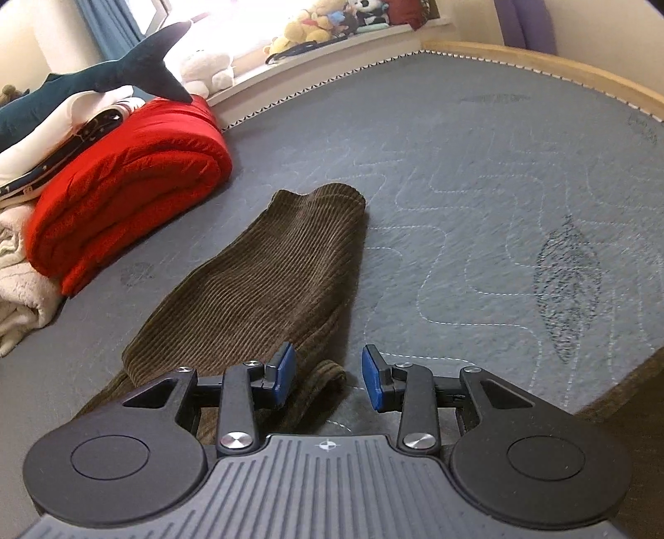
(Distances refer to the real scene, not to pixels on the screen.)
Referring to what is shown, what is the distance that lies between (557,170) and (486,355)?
0.930 ft

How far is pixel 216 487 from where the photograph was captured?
0.144 feet

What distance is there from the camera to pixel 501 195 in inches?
12.46

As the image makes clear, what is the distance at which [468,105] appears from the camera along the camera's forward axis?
0.507m

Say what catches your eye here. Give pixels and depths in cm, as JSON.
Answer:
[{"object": "folded red blanket", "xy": [124, 194], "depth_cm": 53.5}, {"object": "folded leg", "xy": [265, 282], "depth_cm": 31.4}, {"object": "plush shark", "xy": [103, 78], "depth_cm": 51.7}]

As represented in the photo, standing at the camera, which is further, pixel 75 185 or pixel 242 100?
pixel 242 100

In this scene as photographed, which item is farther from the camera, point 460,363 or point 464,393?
point 460,363

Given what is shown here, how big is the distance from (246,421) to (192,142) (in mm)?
652

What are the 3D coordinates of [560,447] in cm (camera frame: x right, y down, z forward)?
(4.9, 3.6, 4.7)

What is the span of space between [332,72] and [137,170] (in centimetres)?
86.0

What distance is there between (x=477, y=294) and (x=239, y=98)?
1105 millimetres

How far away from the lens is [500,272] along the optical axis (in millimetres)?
256

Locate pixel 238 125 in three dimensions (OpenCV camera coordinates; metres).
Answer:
(-0.355, -0.588, 1.021)

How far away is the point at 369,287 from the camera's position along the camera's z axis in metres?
0.302

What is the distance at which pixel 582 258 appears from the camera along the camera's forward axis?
226 millimetres

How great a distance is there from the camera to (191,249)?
497 millimetres

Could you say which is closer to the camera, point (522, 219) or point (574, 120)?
point (522, 219)

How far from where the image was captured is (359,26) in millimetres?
1004
